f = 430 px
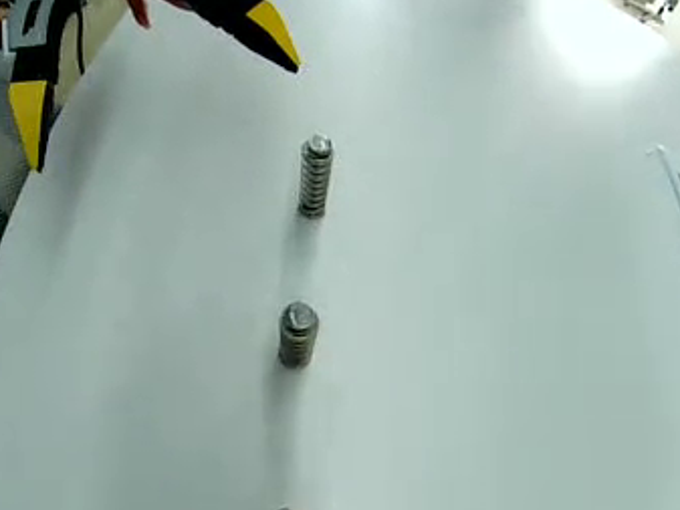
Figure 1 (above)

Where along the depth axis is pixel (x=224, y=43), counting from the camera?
~13 inches
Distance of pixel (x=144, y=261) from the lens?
~9 inches
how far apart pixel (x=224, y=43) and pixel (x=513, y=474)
~15 inches
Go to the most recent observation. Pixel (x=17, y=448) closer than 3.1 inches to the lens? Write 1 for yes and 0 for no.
0
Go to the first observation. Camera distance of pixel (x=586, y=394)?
~9 inches
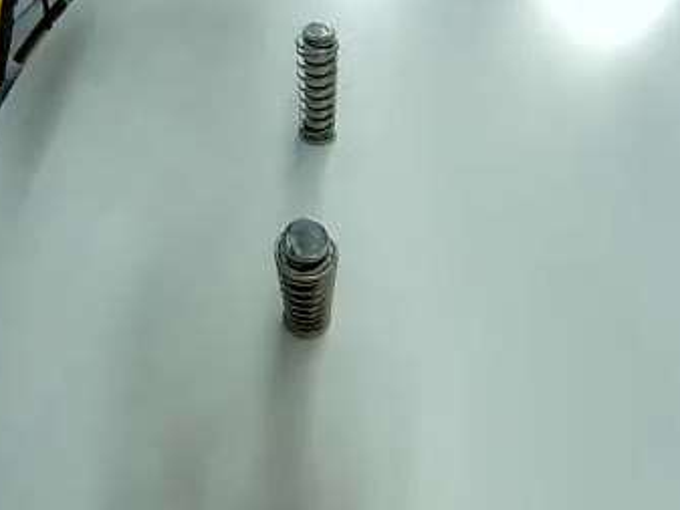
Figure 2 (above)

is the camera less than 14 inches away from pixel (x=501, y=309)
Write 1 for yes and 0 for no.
1
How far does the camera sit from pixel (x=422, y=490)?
~5 inches
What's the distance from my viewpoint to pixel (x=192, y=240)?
~7 inches
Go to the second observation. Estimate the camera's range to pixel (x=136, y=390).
~5 inches
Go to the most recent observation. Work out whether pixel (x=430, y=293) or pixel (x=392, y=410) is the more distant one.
pixel (x=430, y=293)
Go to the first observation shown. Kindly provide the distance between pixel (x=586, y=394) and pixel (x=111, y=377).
~11 inches
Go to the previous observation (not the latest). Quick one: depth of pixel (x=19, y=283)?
~8 inches
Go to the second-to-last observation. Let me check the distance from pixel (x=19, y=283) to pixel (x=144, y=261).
~3 inches
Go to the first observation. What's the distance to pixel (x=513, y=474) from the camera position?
~8 inches
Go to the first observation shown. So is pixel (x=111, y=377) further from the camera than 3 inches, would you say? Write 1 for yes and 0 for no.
1
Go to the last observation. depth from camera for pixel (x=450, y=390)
~6 inches
